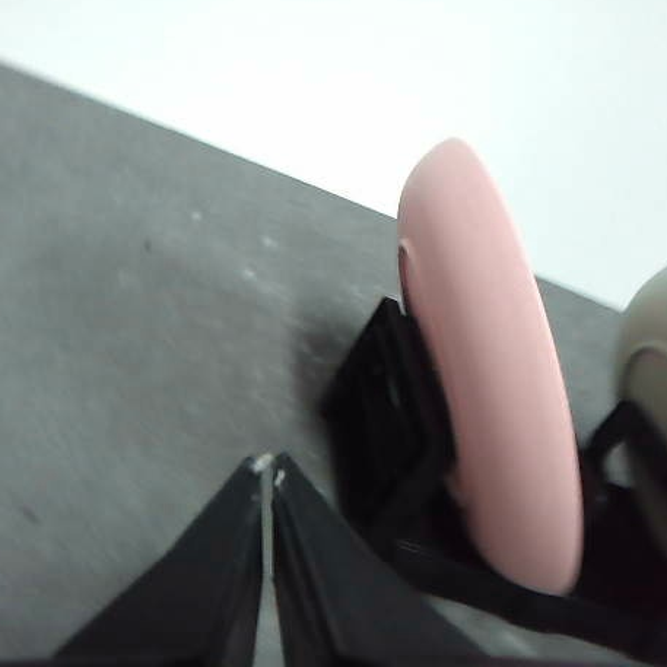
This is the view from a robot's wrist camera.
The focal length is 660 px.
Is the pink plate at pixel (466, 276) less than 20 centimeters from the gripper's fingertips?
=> yep
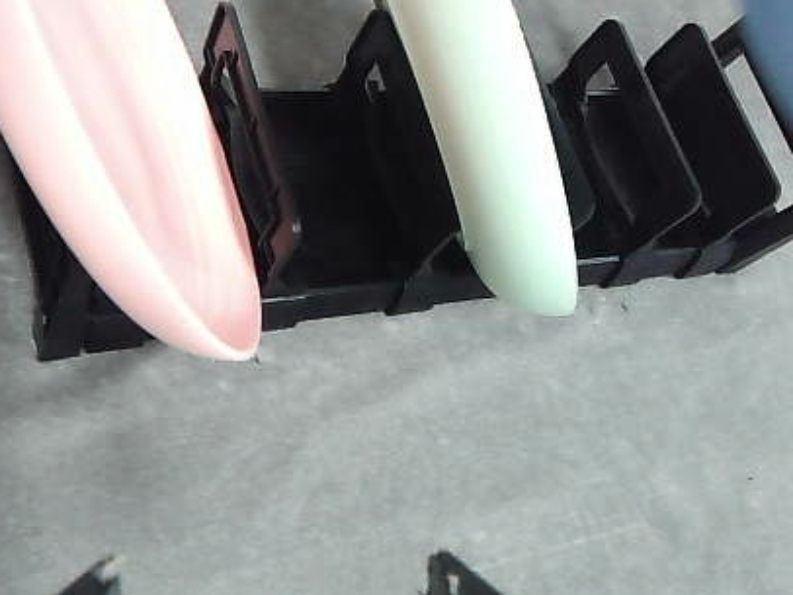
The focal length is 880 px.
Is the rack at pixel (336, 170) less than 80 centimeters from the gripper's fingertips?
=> yep
